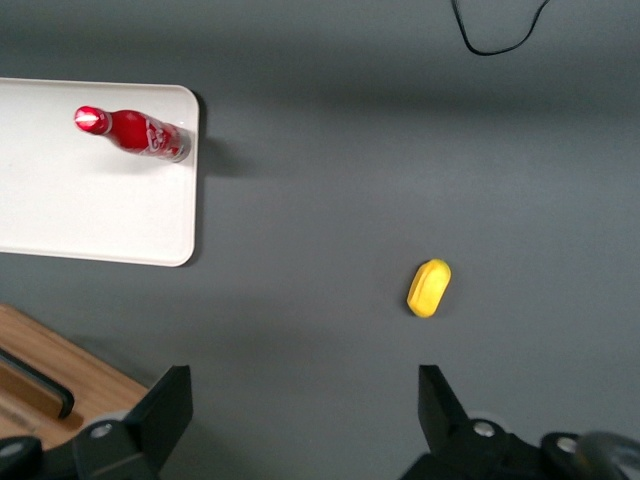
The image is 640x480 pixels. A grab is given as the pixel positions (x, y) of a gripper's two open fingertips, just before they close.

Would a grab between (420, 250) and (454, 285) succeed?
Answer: Yes

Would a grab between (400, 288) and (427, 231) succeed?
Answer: No

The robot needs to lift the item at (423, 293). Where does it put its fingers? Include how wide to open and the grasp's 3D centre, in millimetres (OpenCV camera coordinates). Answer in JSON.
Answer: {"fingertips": [[408, 311], [434, 254]], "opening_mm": 90, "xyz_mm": [139, 62, 553]}

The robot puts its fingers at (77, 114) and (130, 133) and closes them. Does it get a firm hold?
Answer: Yes

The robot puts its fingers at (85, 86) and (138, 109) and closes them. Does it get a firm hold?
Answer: No

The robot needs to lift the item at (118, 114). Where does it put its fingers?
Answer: [[96, 153], [122, 102]]

